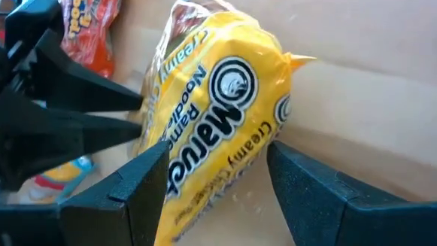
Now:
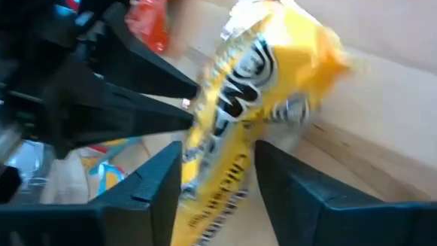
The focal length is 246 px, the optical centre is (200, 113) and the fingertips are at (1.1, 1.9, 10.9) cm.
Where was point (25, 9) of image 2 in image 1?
out of view
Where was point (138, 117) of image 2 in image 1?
[87, 136]
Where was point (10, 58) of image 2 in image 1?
out of view
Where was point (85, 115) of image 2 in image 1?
[31, 144]
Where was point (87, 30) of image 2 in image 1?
[21, 60]
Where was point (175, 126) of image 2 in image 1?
[125, 138]
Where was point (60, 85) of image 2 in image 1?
out of view
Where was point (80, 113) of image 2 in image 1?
[25, 142]
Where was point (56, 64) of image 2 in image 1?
out of view
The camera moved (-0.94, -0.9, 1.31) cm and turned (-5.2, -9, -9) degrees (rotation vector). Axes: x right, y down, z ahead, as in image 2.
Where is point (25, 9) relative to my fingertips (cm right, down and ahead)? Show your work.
In image 1: out of view, so can't triangulate
Estimated depth: about 13.3 cm
Right of the camera: about -9.6 cm
Down from the camera: about -5.7 cm
From the fingertips = (right, down, depth) - fingertips = (-9.6, -5.7, 13.3) - (1.1, 1.9, 10.9) = (-10.7, -7.6, 2.4) cm
Between the fingers? no
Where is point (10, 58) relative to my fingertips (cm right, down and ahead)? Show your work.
In image 1: out of view, so can't triangulate
Estimated depth: about 13.3 cm
Right of the camera: about -10.5 cm
Down from the camera: about -3.0 cm
From the fingertips = (right, down, depth) - fingertips = (-10.5, -3.0, 13.3) - (1.1, 1.9, 10.9) = (-11.6, -4.9, 2.4) cm
Between the fingers? no
